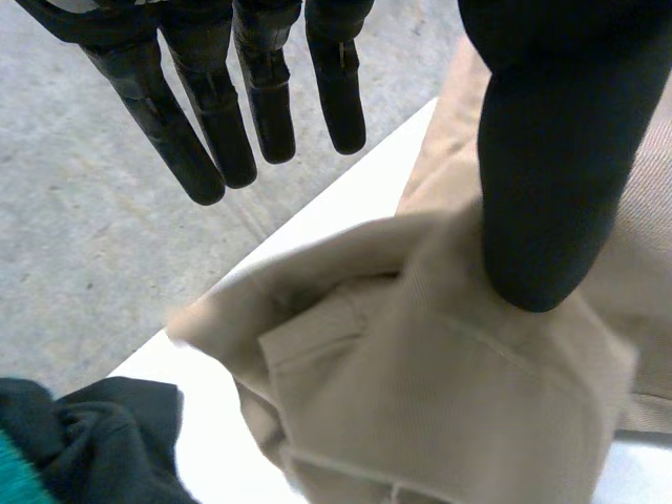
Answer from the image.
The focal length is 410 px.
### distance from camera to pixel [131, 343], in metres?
About 0.538 m from the camera.

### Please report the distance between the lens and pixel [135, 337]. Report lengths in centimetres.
The depth is 53.9 cm.

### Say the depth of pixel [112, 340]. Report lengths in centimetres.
Estimated at 52.7 cm.

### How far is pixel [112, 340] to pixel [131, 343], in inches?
approx 0.9 in

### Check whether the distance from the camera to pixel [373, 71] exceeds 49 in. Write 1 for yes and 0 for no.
0

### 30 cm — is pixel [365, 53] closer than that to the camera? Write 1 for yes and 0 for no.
0

